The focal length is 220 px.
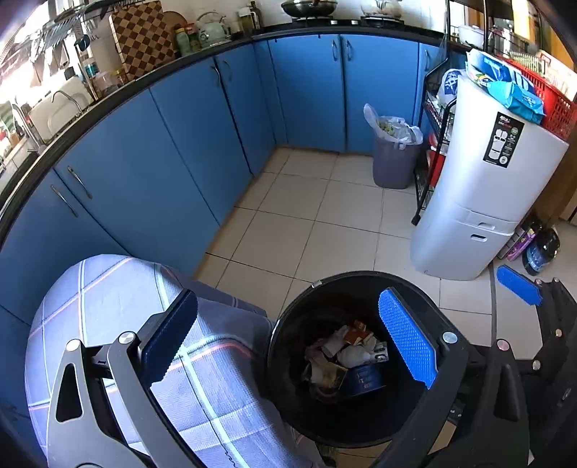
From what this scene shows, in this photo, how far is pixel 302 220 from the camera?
1.033m

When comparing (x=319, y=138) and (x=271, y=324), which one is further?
(x=319, y=138)

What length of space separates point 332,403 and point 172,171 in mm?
809

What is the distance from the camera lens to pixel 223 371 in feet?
0.508

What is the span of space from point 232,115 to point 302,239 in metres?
0.658

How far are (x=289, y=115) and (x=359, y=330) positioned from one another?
3.924 feet

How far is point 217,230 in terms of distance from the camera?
1017mm

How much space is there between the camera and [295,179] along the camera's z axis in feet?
3.981

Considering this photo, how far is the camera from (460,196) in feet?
1.559

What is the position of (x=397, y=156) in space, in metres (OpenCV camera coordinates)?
(0.507, -0.349, 0.899)

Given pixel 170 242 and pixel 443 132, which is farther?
pixel 170 242

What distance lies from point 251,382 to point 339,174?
46.40 inches

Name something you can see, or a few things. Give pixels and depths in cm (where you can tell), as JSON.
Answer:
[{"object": "grey waste basket", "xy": [395, 162], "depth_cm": 93.2}, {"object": "black bin", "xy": [325, 287], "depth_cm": 27.2}, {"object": "red crate", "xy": [541, 90]}, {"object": "tall white container", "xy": [483, 187]}, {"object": "trash", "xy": [346, 352], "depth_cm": 36.2}]

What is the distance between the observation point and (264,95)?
1105 millimetres

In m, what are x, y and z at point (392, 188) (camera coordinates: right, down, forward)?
(0.556, -0.228, 1.073)

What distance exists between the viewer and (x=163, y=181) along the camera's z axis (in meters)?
0.655

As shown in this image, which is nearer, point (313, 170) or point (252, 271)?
point (252, 271)

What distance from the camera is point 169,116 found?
0.596 meters
